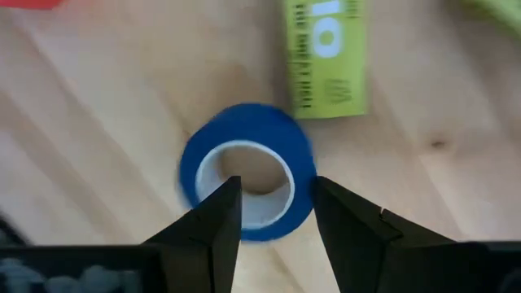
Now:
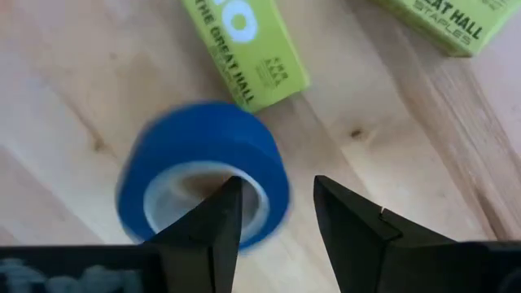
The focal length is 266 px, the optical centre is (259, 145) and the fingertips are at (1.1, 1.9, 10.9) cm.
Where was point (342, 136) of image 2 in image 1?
[422, 144]
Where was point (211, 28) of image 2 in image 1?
[300, 33]
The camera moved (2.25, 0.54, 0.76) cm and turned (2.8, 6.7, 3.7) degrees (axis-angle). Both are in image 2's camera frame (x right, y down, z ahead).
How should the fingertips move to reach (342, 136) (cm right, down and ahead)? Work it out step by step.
Match in image 1: (422, 144)
Lens distortion: small
Without the rotation = (422, 144) rotated by (-2.8, -6.7, -3.7) degrees = (382, 148)
Disparity in x = 382 − 342 = 40 px
Pixels from centre = 382 − 259 = 123 px
Depth = (focal length × move right − pixels from centre × move ahead) ÷ disparity = (266 × 2.25 − 123 × 0.76) ÷ 40 = (598.5 − 93.48) ÷ 40 = 505.02 ÷ 40 = 12.6 cm
Right of the camera = (x − centre x) × depth ÷ focal length = (342 − 259) × 12.6 ÷ 266 = 3.9 cm
Down from the camera = (y − centre y) × depth ÷ focal length = (136 − 145) × 12.6 ÷ 266 = -0.4 cm
Offset = (right, down, depth) − fingertips = (3.9, -0.4, 12.6) − (1.1, 1.9, 10.9) = (2.8, -2.3, 1.7) cm
Would the fingertips close on that exact spot? no
